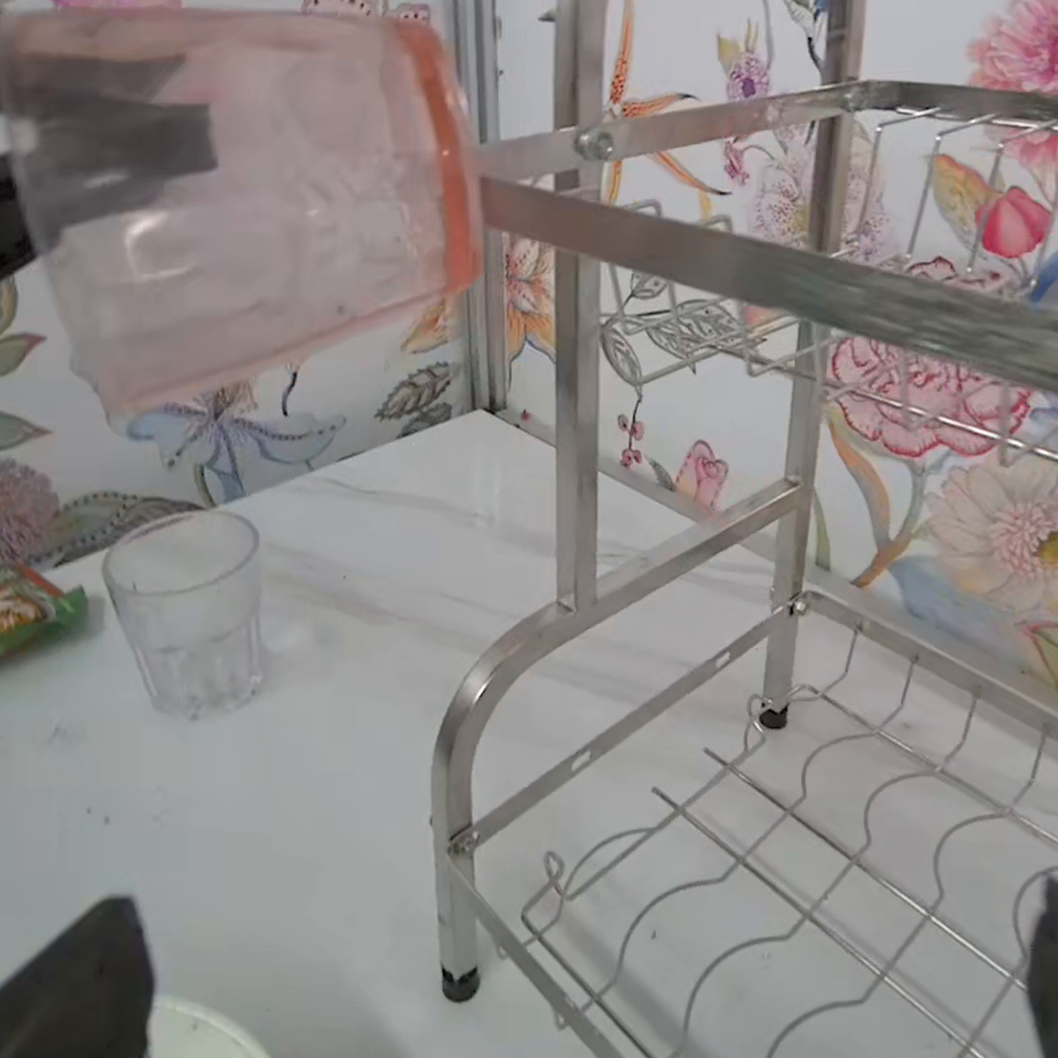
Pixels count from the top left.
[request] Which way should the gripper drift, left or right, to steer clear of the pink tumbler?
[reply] right
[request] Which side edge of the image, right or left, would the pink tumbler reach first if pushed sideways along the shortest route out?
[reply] left
